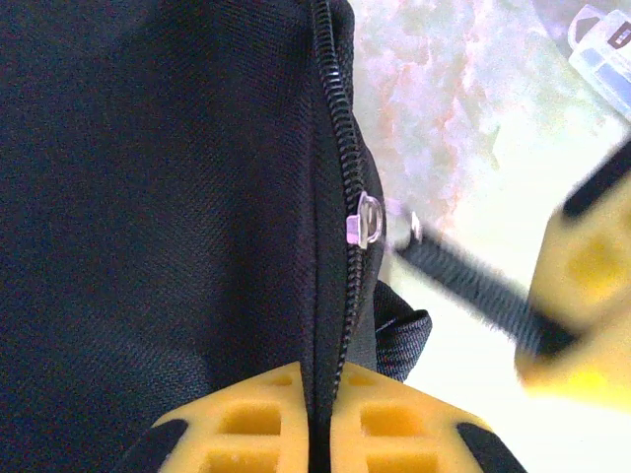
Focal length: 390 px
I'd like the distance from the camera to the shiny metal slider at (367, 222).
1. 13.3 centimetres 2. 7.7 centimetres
2.
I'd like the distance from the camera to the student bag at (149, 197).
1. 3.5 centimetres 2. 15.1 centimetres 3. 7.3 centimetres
2.
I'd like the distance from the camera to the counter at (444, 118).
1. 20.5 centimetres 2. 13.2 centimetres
1.
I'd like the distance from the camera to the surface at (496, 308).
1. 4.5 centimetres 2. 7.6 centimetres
2.
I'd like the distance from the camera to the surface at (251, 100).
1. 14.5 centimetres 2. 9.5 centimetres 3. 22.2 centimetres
1.
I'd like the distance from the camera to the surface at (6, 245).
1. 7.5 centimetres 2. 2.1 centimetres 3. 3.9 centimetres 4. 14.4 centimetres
4.
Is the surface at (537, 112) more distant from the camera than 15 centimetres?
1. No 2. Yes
2.
